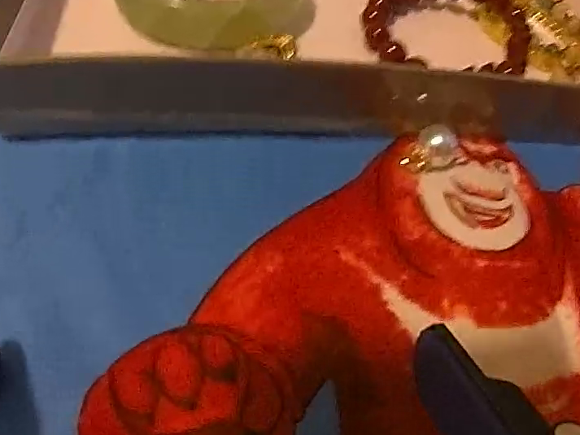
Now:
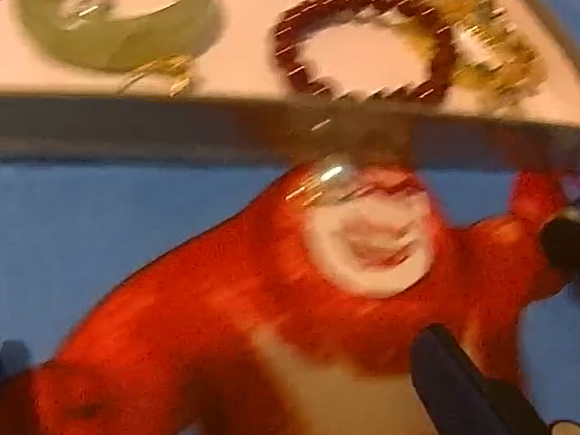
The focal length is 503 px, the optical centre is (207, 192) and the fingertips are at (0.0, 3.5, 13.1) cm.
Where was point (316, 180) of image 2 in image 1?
[422, 147]
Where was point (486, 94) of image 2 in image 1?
[557, 74]
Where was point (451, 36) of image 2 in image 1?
[524, 18]
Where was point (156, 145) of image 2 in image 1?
[266, 117]
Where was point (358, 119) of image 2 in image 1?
[449, 90]
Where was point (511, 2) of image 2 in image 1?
out of view
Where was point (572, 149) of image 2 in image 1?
out of view
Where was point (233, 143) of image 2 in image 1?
[339, 114]
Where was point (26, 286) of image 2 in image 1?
[151, 253]
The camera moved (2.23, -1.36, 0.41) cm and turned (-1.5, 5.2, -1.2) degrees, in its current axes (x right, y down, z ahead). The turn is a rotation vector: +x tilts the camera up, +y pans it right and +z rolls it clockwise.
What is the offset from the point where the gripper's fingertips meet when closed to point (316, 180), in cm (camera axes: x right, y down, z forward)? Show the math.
Match in image 1: (422, 147)
Lens distortion: too large to triangulate
Depth ≈ 15.5 cm
Right of the camera = (x - centre x) * depth / focal length = (316 - 207) * 15.5 / 503 = 3.4 cm
Down from the camera = (y - centre y) * depth / focal length = (180 - 192) * 15.5 / 503 = -0.4 cm
From the fingertips = (right, down, depth) - fingertips = (3.4, -0.4, 15.5) - (0.0, 3.5, 13.1) = (3.4, -3.9, 2.4) cm
Is that point where the fingertips would close? no
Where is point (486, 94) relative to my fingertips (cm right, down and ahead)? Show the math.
Match in image 1: (557, 74)
Lens distortion: too large to triangulate
Depth ≈ 19.2 cm
Right of the camera ≈ 12.2 cm
Down from the camera ≈ -4.3 cm
From the fingertips = (right, down, depth) - fingertips = (12.2, -4.3, 19.2) - (0.0, 3.5, 13.1) = (12.2, -7.8, 6.1) cm
Is that point where the fingertips would close? no
